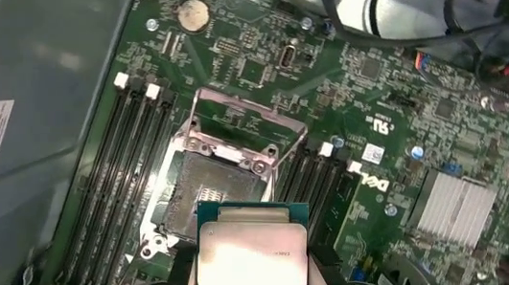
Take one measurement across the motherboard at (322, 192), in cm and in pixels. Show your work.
Real span ~ 30.4 cm
Edges: (94, 118), (508, 252)
Apparent span = sqrt((508 - 94)**2 + (252 - 118)**2) = 435 px
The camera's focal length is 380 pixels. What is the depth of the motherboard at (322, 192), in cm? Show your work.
Depth = focal length * real span / apparent span = 380 * 30.4 / 435 = 26.6 cm
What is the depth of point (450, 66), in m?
0.26
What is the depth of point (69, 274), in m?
0.26
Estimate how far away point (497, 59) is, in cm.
25.7
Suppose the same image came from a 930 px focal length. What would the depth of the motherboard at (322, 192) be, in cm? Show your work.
Depth = focal length * real span / apparent span = 930 * 30.4 / 435 = 65.0 cm
